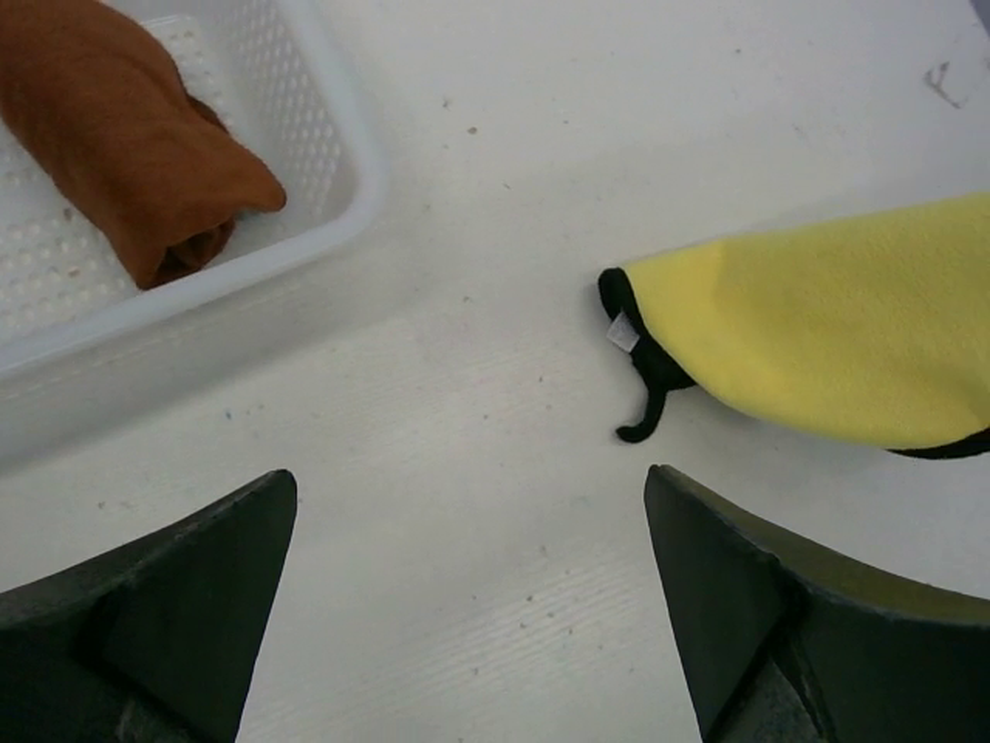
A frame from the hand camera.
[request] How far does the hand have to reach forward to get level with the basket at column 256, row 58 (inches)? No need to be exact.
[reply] 12
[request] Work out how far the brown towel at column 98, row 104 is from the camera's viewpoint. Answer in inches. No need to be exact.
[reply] 11
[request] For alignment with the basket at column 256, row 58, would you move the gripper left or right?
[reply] left
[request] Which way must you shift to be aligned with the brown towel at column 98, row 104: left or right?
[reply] left
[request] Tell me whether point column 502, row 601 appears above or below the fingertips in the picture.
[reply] below
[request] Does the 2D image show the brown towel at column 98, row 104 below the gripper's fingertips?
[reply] no
